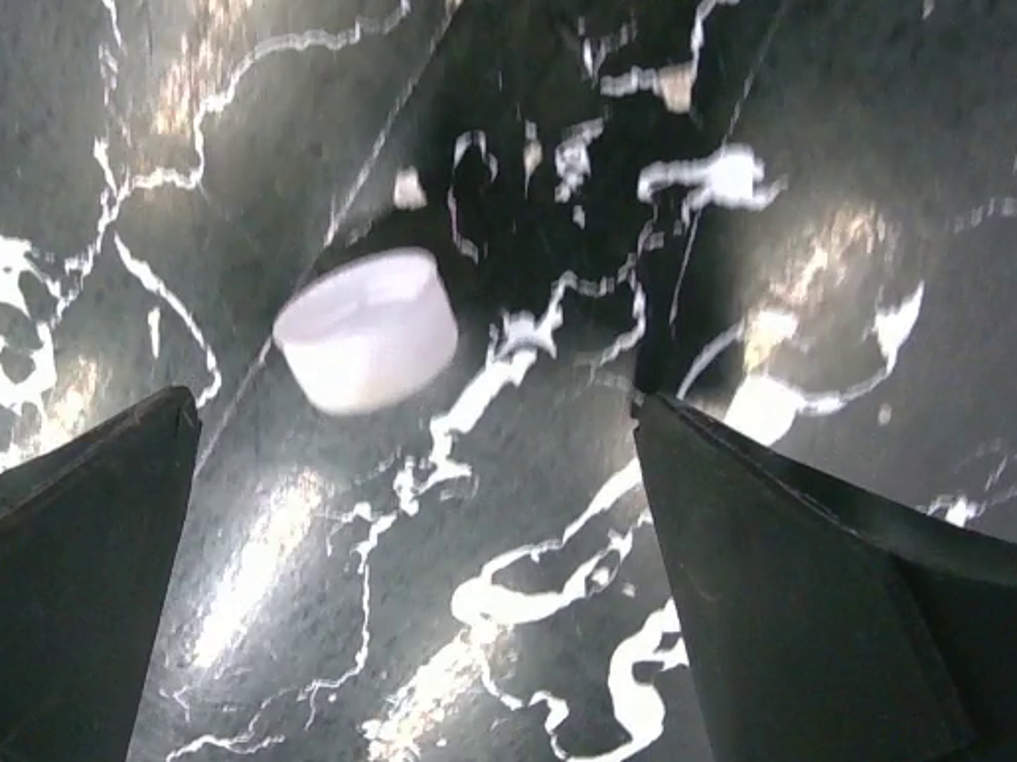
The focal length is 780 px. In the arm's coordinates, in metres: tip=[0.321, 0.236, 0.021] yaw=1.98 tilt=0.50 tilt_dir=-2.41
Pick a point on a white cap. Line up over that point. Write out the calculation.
White cap: at (366, 334)
Going straight down, the gripper lands at: (421, 381)
Gap right in the picture ~ -0.005 m
Gap up in the picture ~ 0.022 m
Picture right, in the arm's axes = (cos(yaw), sin(yaw)) = (cos(1.98), sin(1.98)) = (-0.398, 0.917)
Picture up, in the arm's axes = (-sin(yaw), cos(yaw)) = (-0.917, -0.398)
Move = gap right * picture right + gap up * picture up = -0.005 * (-0.398, 0.917) + 0.022 * (-0.917, -0.398) = (-0.018, -0.013) m
New position = tip + move = (0.321, 0.236) + (-0.018, -0.013) = (0.303, 0.223) m
Distance to move = sqrt((-0.018)**2 + (-0.013)**2) = 0.022 m
Lined up to begin with (within 0.02 m)? 0.022 >= 0.02, so no
